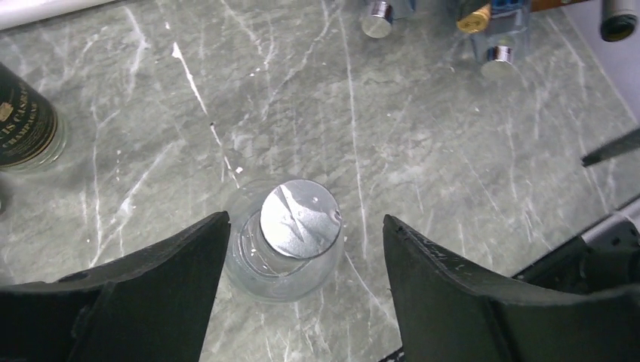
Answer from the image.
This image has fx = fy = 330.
A tight bounding box around the silver cap near (300, 218) must grow to also include the bottle near (32, 126). Which side edge has to be pushed outward, the right or left one? left
Explaining to a person looking back at the camera: is the silver cap near (300, 218) on their left or right relative to the bottle near (32, 126)? left
Measuring distance in pixels from the image's bottom edge, which of the bottle near (32, 126) or the silver cap near (300, 218) is closer? the silver cap
